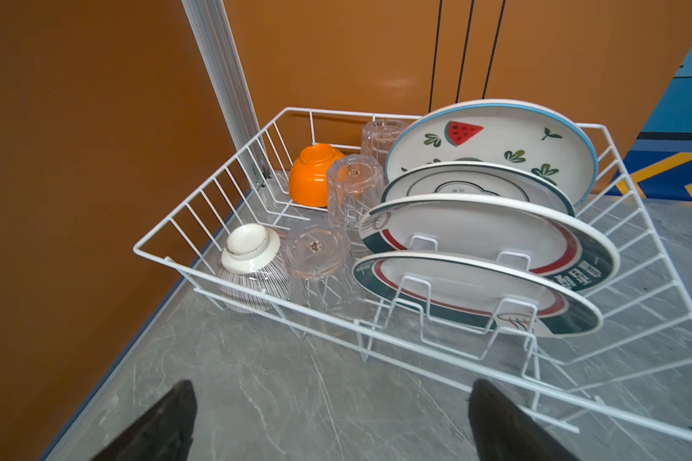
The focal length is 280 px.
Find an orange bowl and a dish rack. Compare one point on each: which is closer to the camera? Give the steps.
Orange bowl: at (317, 156), depth ≈ 43.3 cm
Dish rack: at (651, 351), depth ≈ 26.9 cm
Depths: 26.9 < 43.3
Closer: dish rack
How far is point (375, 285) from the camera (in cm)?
28.9
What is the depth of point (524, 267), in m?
0.227
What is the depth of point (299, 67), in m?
0.464
